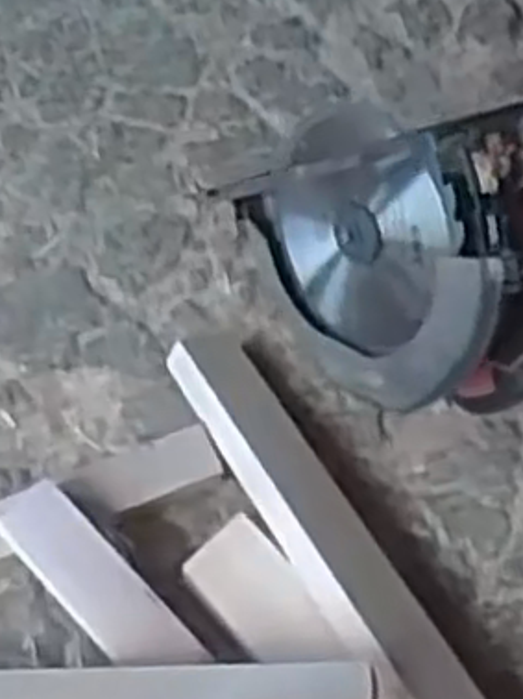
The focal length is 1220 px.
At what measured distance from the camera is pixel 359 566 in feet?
2.55

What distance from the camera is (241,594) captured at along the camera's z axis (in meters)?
0.77

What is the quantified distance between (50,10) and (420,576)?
1.796 ft

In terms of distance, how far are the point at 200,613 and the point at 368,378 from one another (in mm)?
189

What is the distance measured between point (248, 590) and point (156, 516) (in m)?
0.10

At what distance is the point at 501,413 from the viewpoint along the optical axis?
871 millimetres

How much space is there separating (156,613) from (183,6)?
52.3 centimetres

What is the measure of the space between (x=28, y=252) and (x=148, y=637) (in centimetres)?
32.3

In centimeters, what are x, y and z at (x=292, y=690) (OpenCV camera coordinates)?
(1.7, 18.9, 68.8)

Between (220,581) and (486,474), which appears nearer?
(220,581)

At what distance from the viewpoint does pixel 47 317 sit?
2.914ft

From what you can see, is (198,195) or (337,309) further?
(198,195)

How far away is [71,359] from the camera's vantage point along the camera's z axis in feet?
2.87

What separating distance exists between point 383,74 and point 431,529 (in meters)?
0.38

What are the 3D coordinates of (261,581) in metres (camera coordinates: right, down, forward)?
(-0.001, 0.145, 0.772)

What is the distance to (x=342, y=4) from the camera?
3.411ft

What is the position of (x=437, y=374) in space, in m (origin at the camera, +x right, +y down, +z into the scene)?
(0.106, 0.015, 0.761)

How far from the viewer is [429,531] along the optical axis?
83.2 cm

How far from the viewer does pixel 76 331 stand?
88.6cm

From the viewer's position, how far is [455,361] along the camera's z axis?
0.75m
